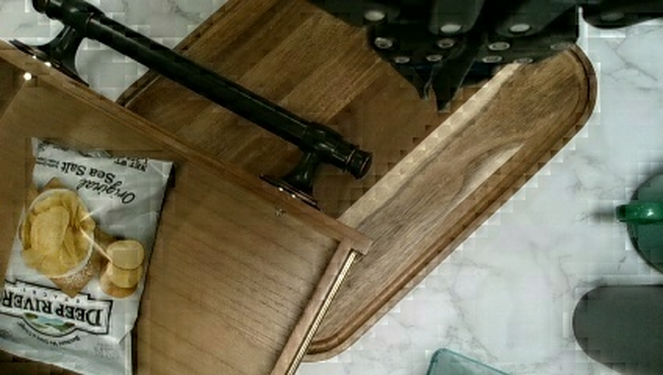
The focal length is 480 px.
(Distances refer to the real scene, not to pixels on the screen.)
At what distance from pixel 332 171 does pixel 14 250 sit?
0.261 meters

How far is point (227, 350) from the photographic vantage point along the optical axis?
1.331 feet

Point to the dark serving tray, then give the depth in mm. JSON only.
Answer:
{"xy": [483, 157], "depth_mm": 438}

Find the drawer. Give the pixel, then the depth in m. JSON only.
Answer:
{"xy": [235, 282], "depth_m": 0.413}

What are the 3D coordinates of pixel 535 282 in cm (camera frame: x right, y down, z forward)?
(17.9, 9.1, 44.1)

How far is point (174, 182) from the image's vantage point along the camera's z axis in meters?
0.422

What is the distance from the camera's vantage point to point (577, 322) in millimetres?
426

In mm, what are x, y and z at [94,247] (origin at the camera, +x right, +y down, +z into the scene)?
(-189, 50, 375)

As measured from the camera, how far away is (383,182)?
0.438 metres

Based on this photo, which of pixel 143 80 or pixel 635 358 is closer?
pixel 635 358

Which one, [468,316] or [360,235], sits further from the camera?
[468,316]

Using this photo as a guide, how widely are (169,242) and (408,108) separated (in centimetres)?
24.5

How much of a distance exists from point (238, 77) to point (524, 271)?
12.59 inches

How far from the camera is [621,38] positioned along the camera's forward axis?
0.459 meters

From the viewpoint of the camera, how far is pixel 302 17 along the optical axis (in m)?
0.460

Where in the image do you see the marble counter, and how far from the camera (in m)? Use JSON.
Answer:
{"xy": [501, 288], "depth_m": 0.441}

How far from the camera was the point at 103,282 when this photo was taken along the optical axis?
0.376 m

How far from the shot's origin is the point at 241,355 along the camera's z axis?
1.328 ft

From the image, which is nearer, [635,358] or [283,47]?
[635,358]

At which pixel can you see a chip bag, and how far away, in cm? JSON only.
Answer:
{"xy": [74, 250], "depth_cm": 36.9}

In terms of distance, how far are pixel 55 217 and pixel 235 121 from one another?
0.166m
